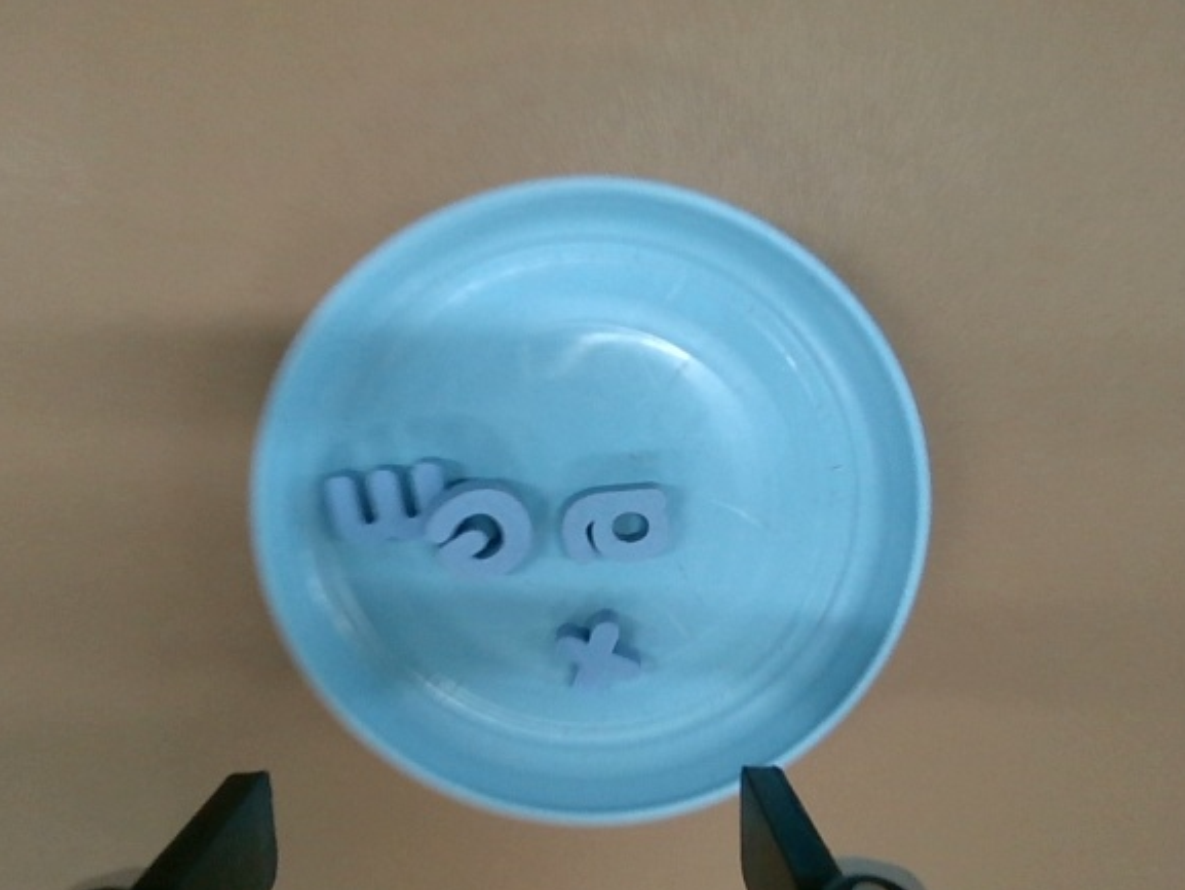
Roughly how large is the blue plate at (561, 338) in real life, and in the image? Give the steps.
Real size ≈ 19.7 cm
Edge pixels: (253, 501), (929, 501)
Apparent size = 929 − 253 = 676 px
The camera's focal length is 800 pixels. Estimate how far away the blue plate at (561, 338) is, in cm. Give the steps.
Distance from the camera = focal length × real size ÷ apparent size = 800 × 19.7 ÷ 676 = 23.3 cm
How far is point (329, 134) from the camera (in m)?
0.230
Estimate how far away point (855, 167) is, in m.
0.227
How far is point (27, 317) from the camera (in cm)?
24.7
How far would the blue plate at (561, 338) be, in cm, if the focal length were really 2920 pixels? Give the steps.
Distance from the camera = focal length × real size ÷ apparent size = 2920 × 19.7 ÷ 676 = 85.1 cm
